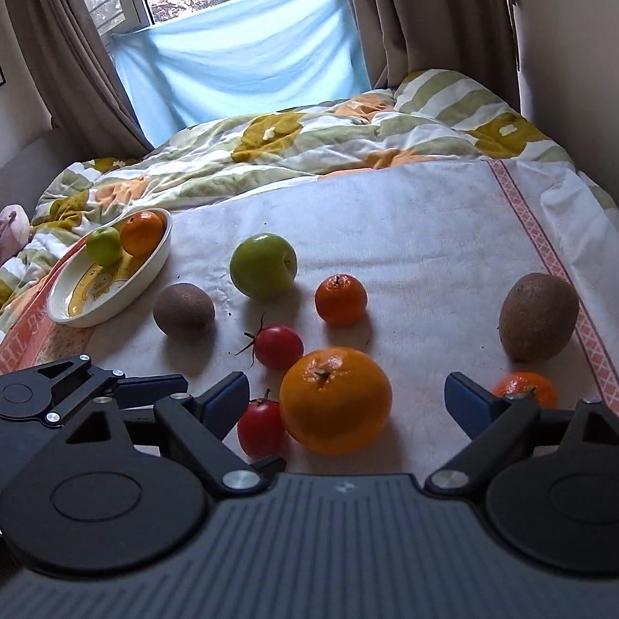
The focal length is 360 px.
Distance of the brown kiwi at x=538, y=312 relative to the large round orange at x=334, y=398? Round it. Answer in a sentence.
It's about 0.13 m.

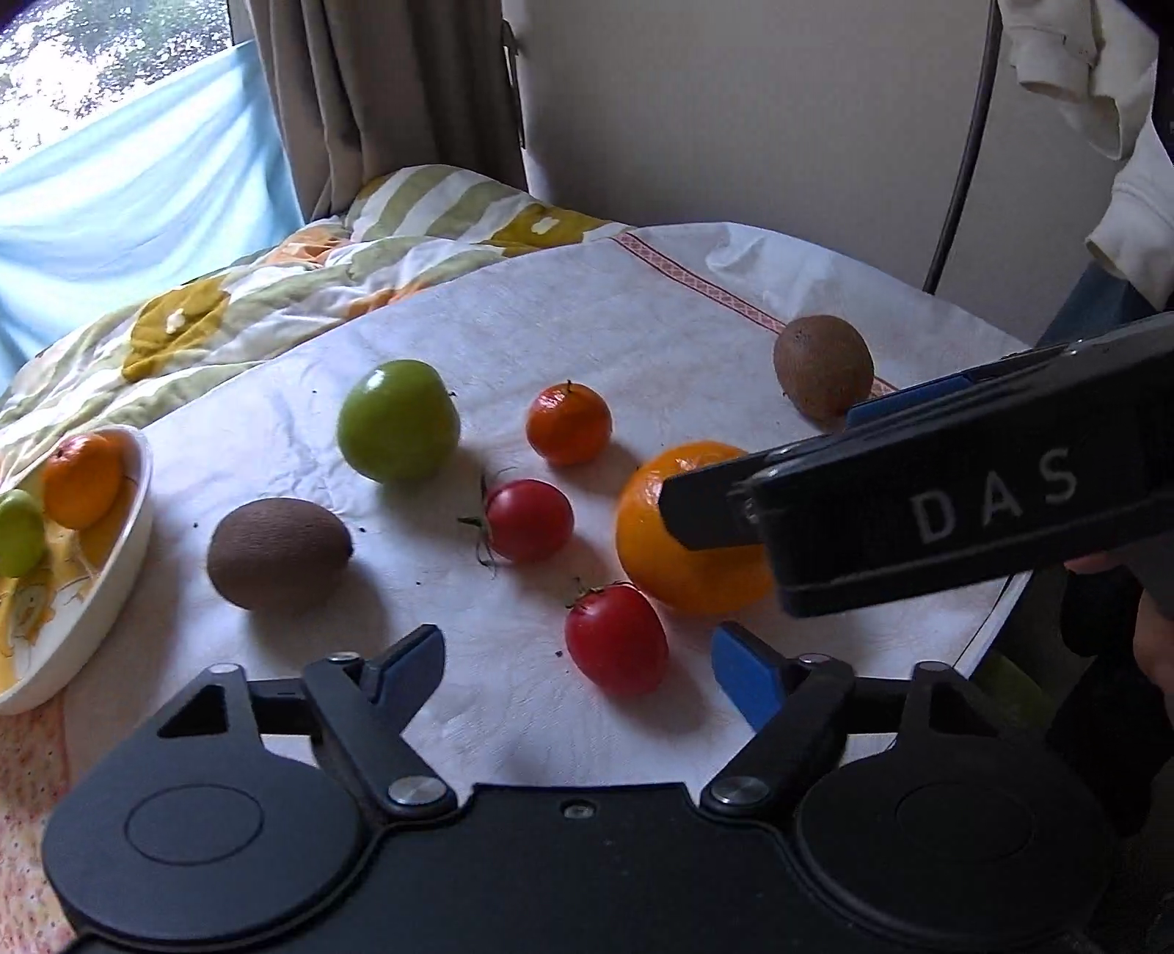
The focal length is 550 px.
Distance of the orange at x=690, y=581 relative to the green apple at x=397, y=419? Round it. Answer in a sentence.
It's about 0.13 m.

